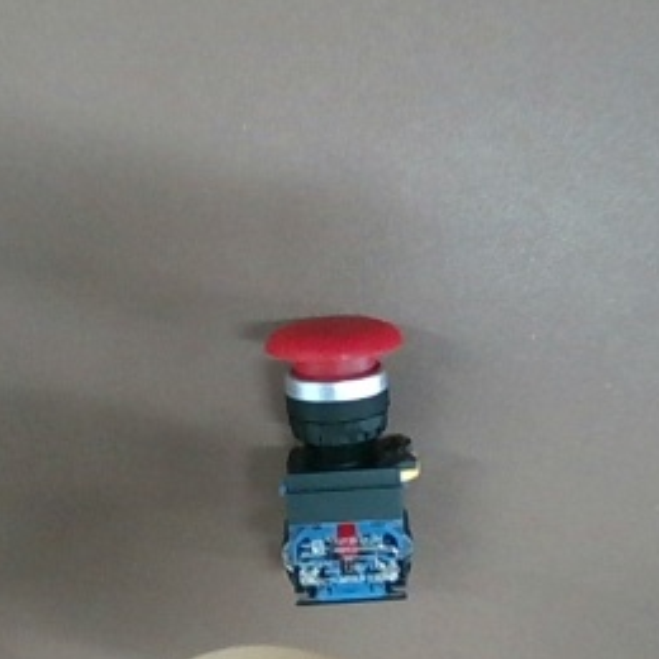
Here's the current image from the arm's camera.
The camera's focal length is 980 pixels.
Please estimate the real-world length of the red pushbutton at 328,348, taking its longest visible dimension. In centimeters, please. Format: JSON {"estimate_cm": 3.6}
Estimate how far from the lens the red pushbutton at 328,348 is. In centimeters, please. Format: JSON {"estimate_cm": 26.2}
